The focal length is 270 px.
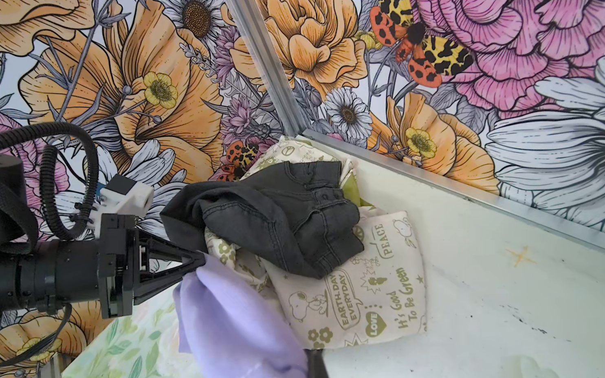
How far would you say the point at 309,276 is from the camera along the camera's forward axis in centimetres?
35.8

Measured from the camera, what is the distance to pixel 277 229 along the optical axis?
1.164ft

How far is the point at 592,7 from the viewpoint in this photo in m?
0.248

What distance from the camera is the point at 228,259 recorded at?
350 millimetres

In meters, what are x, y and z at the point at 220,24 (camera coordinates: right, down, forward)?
(-0.164, -0.305, 0.575)

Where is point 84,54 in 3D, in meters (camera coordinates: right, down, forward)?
(-0.346, -0.198, 0.457)

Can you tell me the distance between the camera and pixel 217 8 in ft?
1.852

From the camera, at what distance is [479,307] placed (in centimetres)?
33.7

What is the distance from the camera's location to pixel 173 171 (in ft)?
1.978

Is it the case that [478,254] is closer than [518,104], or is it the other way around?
[518,104]

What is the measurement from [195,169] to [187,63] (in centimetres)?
20.4

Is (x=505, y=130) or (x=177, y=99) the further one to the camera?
(x=177, y=99)

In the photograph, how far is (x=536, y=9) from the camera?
275 millimetres

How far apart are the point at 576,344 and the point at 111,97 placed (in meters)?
0.734

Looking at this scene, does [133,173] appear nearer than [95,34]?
No

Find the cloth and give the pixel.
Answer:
(244, 348)

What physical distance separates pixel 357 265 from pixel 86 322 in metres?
0.604

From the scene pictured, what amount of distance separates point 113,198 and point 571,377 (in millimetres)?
525
